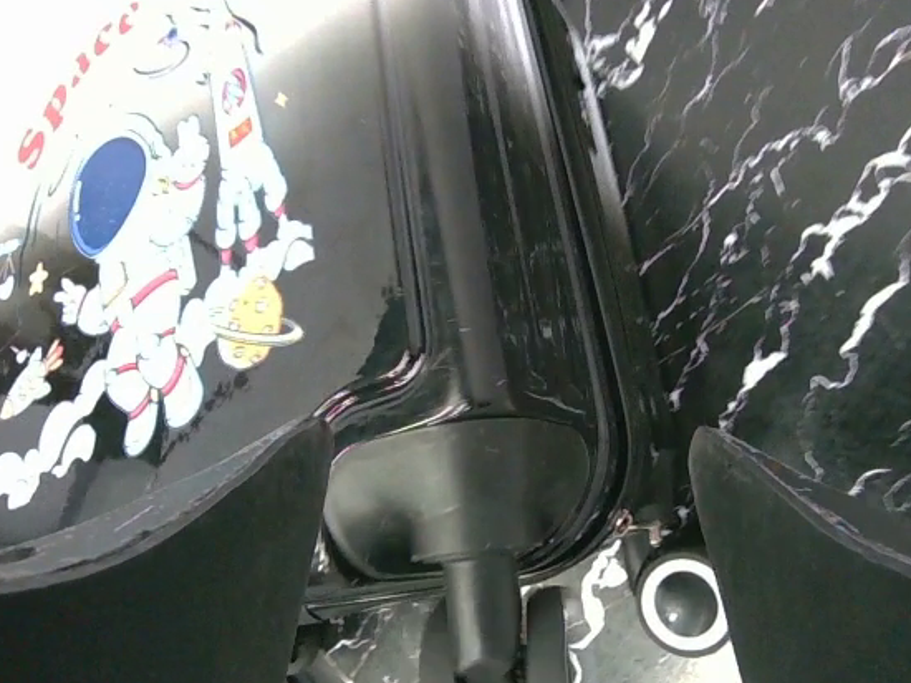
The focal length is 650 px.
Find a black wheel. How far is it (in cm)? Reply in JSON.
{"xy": [678, 592], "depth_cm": 35.9}
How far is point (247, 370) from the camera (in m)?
0.257
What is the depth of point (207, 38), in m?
0.315
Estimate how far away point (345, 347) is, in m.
0.233
